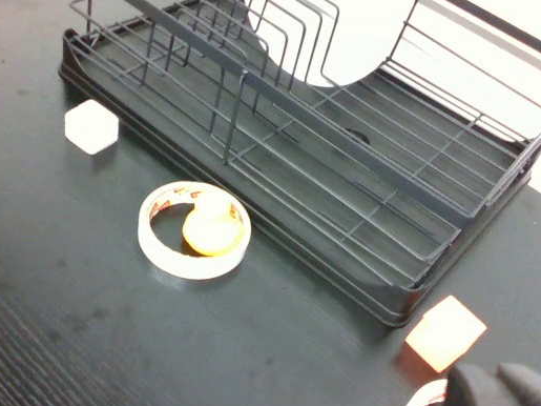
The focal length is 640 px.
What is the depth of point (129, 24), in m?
0.72
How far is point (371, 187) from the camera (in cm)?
63.3
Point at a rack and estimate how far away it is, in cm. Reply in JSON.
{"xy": [394, 200], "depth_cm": 63.0}
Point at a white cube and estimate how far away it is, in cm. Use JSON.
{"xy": [90, 126], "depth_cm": 57.0}
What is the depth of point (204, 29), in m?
0.75
